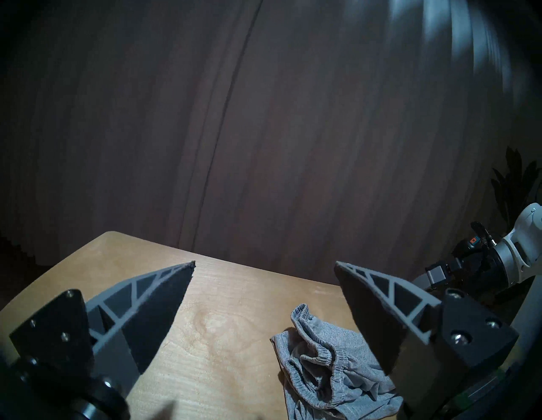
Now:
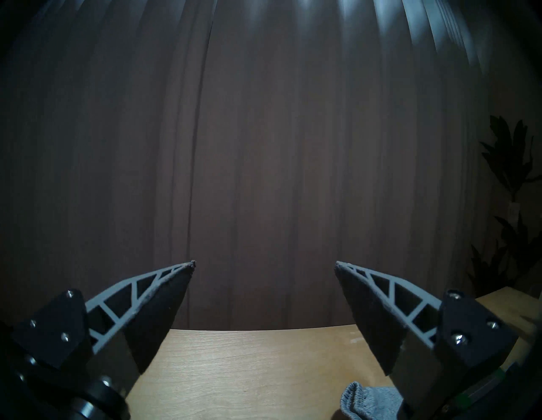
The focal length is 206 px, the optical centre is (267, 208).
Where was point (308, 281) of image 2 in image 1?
[298, 251]
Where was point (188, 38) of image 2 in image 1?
[239, 9]
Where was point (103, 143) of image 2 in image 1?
[144, 91]
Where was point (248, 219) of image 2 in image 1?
[259, 186]
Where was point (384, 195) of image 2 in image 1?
[386, 193]
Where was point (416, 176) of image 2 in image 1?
[421, 184]
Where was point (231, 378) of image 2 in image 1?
[223, 288]
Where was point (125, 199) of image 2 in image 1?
[156, 146]
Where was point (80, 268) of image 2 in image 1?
[103, 198]
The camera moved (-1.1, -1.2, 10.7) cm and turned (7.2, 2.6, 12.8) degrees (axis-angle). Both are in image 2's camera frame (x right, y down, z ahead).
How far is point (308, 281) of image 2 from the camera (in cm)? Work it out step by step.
Same point in image 1: (298, 251)
Lens distortion: small
Corrected for the turn = (298, 251) rotated by (-7.2, -2.6, -12.8) degrees = (301, 271)
Disparity in y = 271 − 281 = -10 px
Pixels from centre = 271 − 208 = 63 px
Depth = (focal length × move down − pixels from centre × move ahead) / disparity = (206 × (-1.2) − 63 × 10.7) / (-10) = (-247.2 − 674.1) / (-10) = -921.3 / (-10) = 92.1 cm
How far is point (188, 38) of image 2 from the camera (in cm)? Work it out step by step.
Same point in image 1: (239, 9)
Lens distortion: too large to triangulate
Depth by eye ≈ 75.4 cm
